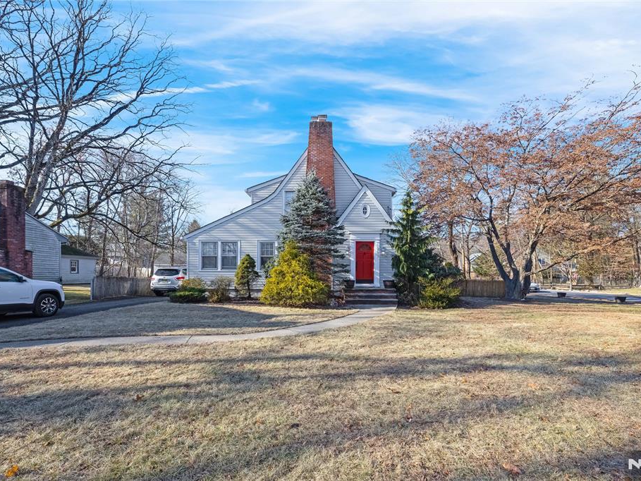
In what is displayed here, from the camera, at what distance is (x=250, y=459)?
321cm

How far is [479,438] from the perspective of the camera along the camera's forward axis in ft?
11.6

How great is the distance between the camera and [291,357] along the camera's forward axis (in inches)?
252

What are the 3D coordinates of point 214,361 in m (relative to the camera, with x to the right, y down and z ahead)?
(-1.64, 1.89, 6.15)

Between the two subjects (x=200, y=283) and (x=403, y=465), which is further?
(x=200, y=283)

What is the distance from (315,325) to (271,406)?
551cm

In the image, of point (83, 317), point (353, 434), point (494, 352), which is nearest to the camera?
point (353, 434)

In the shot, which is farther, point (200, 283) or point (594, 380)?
point (200, 283)

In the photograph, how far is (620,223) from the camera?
18.9 meters

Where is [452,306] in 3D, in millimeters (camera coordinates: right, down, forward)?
(5233, 2613, 15266)

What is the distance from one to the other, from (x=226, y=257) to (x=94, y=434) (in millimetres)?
15888

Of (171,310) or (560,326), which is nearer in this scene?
(560,326)

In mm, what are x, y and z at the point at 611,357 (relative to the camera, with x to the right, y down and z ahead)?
(4861, 1960, 6324)

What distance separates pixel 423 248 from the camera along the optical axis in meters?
16.0

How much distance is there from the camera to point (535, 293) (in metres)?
29.1

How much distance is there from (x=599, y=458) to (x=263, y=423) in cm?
299

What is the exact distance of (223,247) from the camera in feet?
63.7

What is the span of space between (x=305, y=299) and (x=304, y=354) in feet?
22.8

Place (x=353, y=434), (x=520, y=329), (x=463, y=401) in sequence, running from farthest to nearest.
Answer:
(x=520, y=329) → (x=463, y=401) → (x=353, y=434)

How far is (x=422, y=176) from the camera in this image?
2142 cm

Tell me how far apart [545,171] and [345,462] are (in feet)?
59.2

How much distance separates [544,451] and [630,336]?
22.1ft

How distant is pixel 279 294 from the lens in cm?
1381
